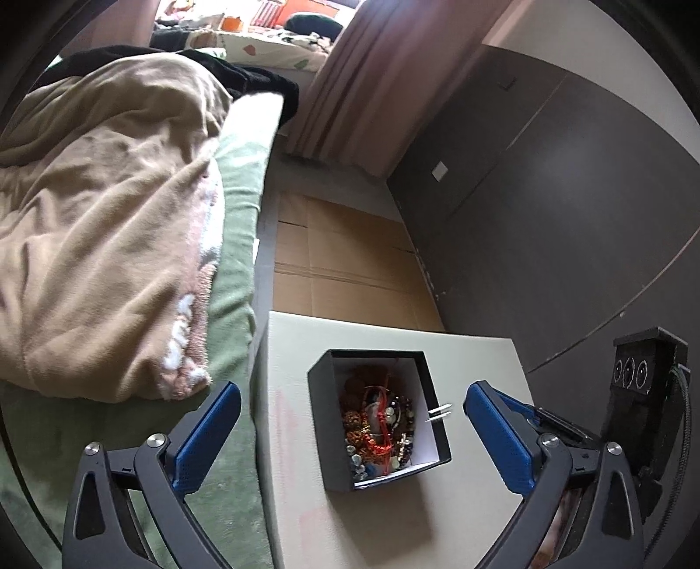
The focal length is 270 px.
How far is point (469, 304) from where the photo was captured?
3.201 feet

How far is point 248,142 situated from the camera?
474mm

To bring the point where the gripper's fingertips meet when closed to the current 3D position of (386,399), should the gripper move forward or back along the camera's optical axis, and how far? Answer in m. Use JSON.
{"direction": "forward", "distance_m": 0.109}

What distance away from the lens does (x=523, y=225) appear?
0.769 m

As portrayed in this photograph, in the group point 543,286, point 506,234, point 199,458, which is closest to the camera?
point 199,458

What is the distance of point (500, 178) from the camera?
2.821 ft

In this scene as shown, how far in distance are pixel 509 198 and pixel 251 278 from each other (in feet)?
3.104

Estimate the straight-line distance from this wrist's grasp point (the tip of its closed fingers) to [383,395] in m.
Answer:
0.123

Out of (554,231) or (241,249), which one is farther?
(554,231)

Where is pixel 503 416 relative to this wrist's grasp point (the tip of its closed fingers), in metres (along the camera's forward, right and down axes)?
(-0.052, 0.054, 0.005)

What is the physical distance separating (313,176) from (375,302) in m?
0.813

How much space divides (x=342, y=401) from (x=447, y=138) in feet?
4.610

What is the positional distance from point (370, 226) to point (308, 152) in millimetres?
559

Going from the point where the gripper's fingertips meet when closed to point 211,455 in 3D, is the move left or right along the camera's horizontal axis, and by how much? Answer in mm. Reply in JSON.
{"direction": "left", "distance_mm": 50}

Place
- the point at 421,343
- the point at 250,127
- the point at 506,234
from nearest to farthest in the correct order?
the point at 421,343 < the point at 250,127 < the point at 506,234

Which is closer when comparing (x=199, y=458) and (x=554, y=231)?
(x=199, y=458)

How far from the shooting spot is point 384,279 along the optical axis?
1.090 meters

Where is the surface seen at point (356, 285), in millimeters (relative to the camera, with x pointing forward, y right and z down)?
(1006, 18, -70)

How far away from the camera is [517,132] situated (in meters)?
0.761

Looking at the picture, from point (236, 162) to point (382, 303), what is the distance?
726mm

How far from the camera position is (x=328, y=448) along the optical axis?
0.197 metres

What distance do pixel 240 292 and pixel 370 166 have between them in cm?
146.1

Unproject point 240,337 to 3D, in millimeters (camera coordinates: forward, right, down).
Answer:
(259, -115, 34)

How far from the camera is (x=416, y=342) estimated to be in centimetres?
34.7

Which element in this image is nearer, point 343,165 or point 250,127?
point 250,127

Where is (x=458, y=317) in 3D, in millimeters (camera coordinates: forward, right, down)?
(1022, 426, 51)

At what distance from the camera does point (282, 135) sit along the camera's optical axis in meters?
1.249
